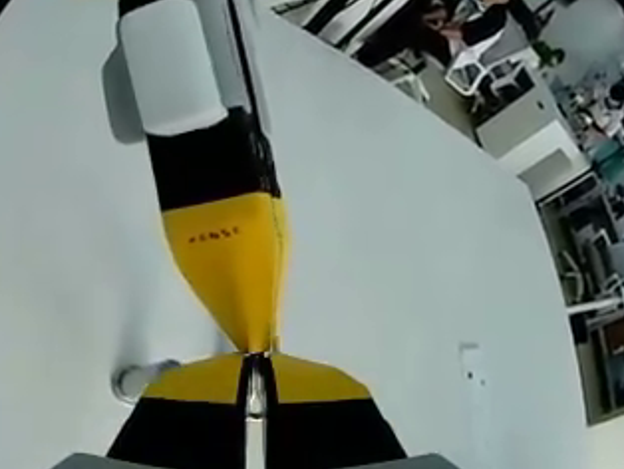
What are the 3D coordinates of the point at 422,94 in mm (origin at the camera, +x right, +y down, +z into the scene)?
(793, -937, 2751)

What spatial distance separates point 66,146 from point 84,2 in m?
0.18

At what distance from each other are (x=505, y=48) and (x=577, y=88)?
2.74m

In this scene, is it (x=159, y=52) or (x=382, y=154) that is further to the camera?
(x=382, y=154)

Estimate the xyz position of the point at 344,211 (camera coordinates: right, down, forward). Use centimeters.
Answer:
(3.5, -2.4, 44.7)

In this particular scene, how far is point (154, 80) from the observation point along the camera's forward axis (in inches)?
3.35

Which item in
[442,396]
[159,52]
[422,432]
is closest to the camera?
[159,52]

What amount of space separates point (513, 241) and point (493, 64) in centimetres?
203.9

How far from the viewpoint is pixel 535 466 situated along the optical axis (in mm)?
542

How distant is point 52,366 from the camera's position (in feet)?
0.67

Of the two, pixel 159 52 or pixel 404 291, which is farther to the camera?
pixel 404 291

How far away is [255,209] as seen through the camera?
10.0 cm

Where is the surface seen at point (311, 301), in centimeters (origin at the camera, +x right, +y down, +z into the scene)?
(0.0, 5.8, 36.4)

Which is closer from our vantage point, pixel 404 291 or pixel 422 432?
pixel 422 432

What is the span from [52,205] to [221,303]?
201mm

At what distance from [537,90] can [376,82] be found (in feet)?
10.76

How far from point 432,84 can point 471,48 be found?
3.880 feet

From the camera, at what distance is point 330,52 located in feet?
1.96

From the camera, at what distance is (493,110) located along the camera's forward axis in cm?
352.7

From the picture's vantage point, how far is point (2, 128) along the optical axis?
22.9 cm

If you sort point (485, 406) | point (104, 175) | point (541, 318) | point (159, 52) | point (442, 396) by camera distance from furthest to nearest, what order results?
1. point (541, 318)
2. point (485, 406)
3. point (442, 396)
4. point (104, 175)
5. point (159, 52)

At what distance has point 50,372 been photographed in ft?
0.66

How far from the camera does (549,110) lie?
10.002 feet
